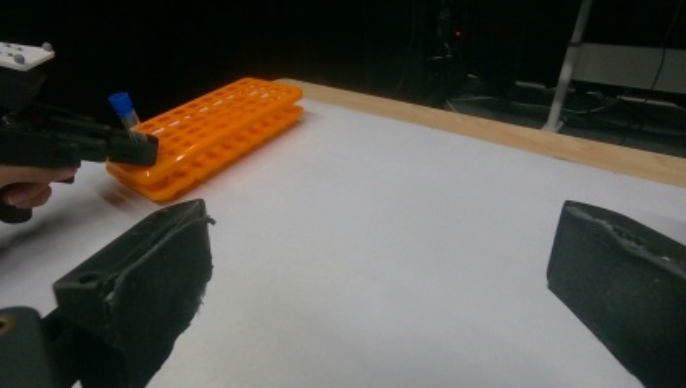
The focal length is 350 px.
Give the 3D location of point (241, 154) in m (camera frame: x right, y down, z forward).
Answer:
(-0.127, -0.049, 0.444)

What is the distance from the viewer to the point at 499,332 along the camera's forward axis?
0.230 m

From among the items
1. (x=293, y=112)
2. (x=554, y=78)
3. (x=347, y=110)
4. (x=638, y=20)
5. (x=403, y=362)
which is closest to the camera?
(x=403, y=362)

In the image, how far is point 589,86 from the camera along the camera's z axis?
179.9 centimetres

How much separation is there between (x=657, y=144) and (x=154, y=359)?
1.933m

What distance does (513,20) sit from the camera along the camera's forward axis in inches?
58.95

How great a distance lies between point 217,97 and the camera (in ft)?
1.606

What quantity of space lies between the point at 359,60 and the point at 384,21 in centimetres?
19.3

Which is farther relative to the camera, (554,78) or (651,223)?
(554,78)

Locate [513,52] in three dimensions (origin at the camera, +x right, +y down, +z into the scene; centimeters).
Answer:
(74.9, -61.7, 152.8)

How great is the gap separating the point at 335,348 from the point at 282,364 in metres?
0.036

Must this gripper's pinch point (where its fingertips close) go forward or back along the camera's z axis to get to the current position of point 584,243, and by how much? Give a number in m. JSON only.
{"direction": "back", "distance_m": 0.036}

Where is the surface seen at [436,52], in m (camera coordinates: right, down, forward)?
(0.480, -0.722, 1.796)

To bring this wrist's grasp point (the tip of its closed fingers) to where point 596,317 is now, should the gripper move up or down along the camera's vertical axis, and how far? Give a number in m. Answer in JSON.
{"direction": "down", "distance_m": 0.020}

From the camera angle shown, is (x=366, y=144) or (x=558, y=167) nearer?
(x=558, y=167)

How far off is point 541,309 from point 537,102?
6.373 feet

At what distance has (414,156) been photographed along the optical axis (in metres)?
0.411

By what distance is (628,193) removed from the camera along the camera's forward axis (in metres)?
0.324

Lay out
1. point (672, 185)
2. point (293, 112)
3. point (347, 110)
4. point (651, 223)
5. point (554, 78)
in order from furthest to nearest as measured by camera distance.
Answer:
point (554, 78)
point (347, 110)
point (293, 112)
point (672, 185)
point (651, 223)

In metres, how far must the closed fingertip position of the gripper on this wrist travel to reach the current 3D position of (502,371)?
0.166

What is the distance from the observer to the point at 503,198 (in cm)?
33.7

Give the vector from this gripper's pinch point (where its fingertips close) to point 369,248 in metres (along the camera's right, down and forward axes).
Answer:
(0.015, 0.040, 0.189)

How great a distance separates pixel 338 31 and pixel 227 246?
1.426 metres

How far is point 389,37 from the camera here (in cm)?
150.3

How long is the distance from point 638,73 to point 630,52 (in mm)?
89

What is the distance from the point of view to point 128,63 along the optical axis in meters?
0.995

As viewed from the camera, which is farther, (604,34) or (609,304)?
(604,34)
